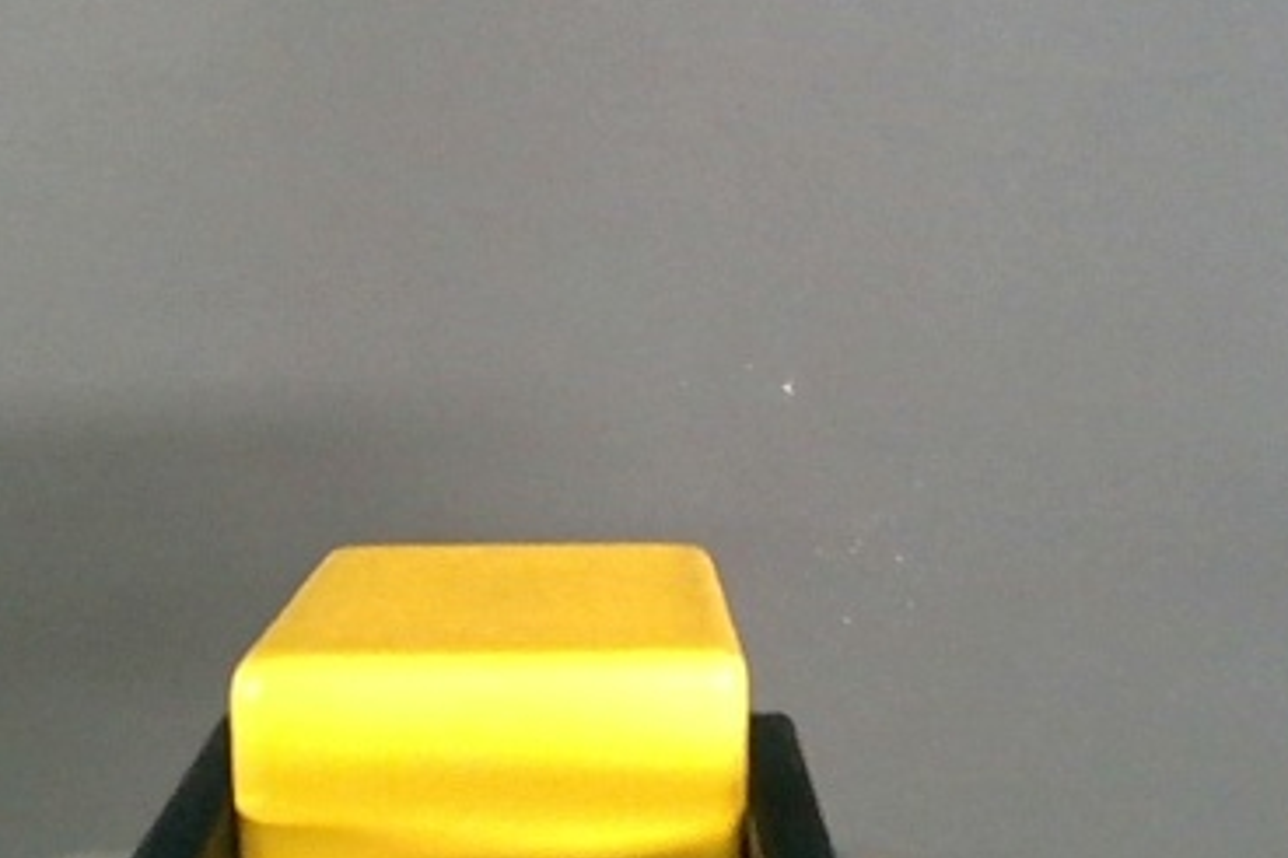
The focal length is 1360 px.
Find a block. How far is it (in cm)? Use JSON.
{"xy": [481, 775], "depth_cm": 12.8}
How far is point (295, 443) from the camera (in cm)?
54.0
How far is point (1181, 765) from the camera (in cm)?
56.8
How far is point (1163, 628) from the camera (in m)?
0.555
